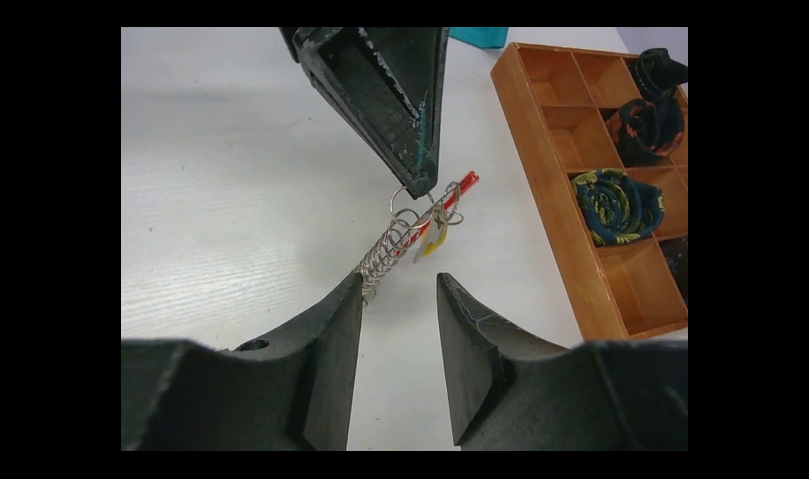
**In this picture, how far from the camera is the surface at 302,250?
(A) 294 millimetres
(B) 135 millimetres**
(A) 294 millimetres

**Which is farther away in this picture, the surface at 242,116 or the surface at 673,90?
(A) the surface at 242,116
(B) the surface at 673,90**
(B) the surface at 673,90

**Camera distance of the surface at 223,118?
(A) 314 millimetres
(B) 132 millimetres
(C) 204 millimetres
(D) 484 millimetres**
(A) 314 millimetres

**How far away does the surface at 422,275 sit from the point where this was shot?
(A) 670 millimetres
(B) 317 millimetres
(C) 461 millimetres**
(B) 317 millimetres

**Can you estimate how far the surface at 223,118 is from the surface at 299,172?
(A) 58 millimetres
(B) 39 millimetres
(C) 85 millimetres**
(C) 85 millimetres

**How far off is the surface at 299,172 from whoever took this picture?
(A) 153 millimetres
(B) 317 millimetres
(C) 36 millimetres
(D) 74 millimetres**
(B) 317 millimetres

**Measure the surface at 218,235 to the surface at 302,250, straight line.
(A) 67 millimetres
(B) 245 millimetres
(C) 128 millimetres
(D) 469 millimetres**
(A) 67 millimetres

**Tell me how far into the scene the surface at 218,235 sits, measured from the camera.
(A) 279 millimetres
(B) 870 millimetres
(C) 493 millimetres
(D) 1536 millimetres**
(A) 279 millimetres

